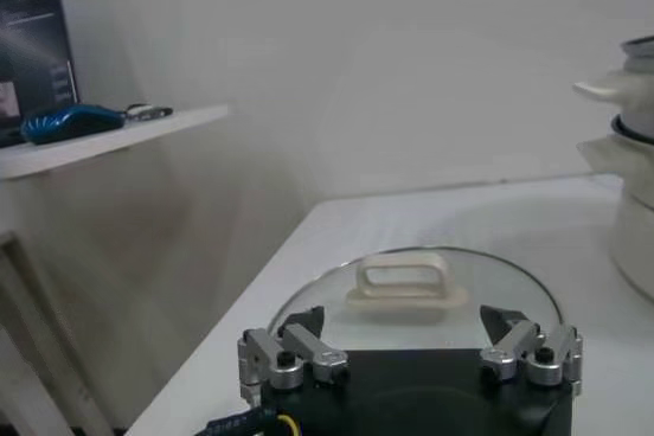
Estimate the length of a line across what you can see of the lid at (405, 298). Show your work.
Physical span ≈ 28.1 cm
Edge pixels: (290, 301), (552, 295)
Span in pixels = √((552 - 290)² + (301 - 295)²) = 262 px
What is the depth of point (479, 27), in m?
0.614
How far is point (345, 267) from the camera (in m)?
0.502
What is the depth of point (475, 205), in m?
0.624
